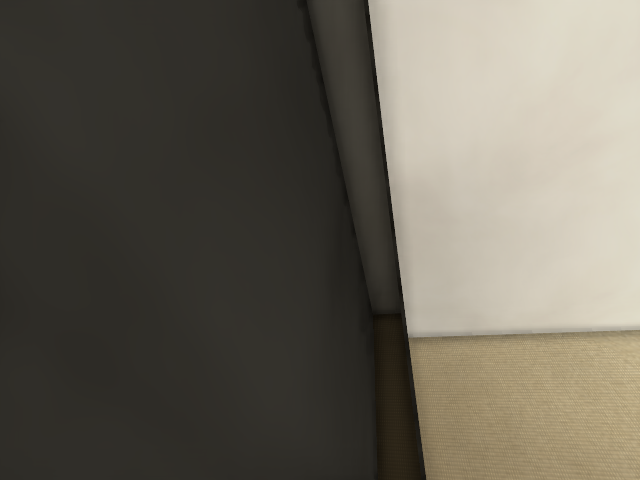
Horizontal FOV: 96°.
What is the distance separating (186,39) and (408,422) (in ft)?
2.94

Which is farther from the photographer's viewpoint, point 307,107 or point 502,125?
point 502,125

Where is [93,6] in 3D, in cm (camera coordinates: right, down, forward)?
(-8.7, -8.9, 11.0)

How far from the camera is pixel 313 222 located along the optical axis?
389mm

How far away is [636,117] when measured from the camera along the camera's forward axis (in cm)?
49.1

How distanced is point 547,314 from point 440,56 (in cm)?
75.1

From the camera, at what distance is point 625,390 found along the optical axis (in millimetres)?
702

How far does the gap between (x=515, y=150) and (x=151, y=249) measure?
638 millimetres

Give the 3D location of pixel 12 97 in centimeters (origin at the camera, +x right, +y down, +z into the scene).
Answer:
(-8.8, -4.1, 8.2)

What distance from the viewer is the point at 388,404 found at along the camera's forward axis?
80.6cm

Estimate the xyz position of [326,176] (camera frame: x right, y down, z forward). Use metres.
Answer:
(0.012, -0.113, 0.513)

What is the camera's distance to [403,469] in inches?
27.01

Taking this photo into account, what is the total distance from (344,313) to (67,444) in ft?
1.52

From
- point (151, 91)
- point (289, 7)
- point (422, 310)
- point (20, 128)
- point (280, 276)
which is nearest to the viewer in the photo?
point (20, 128)

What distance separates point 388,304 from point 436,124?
0.65m

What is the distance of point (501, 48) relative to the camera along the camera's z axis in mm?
455

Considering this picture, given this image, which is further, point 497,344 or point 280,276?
point 497,344

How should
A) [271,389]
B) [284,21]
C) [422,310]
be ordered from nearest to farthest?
[271,389] → [284,21] → [422,310]

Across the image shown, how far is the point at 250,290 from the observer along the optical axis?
0.20 metres

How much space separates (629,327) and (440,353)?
507mm

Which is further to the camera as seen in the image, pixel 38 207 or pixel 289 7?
pixel 289 7

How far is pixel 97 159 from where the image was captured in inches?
4.12

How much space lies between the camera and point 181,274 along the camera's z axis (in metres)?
0.14
